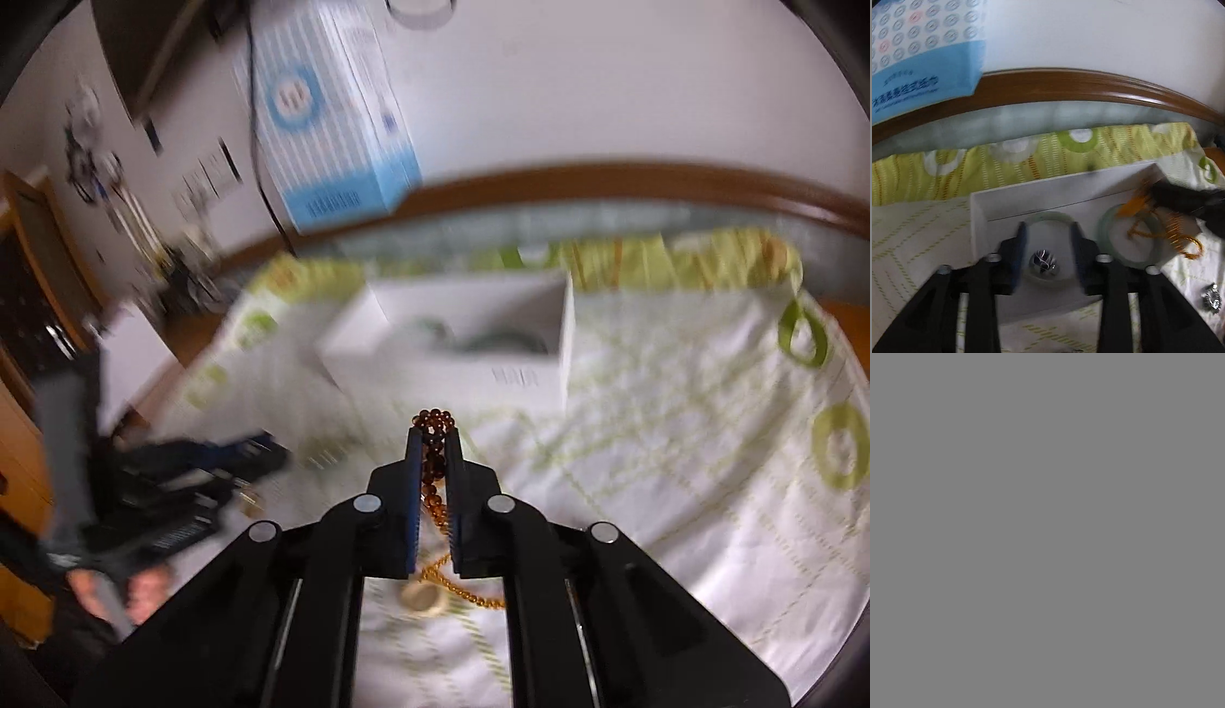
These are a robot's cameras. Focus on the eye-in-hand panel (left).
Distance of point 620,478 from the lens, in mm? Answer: Approximately 156 mm.
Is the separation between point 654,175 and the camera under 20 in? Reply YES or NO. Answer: YES.
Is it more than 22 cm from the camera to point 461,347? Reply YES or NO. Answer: YES.
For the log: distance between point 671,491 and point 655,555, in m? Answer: Approximately 0.039 m.
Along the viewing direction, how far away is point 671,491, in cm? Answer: Approximately 13.6 cm.
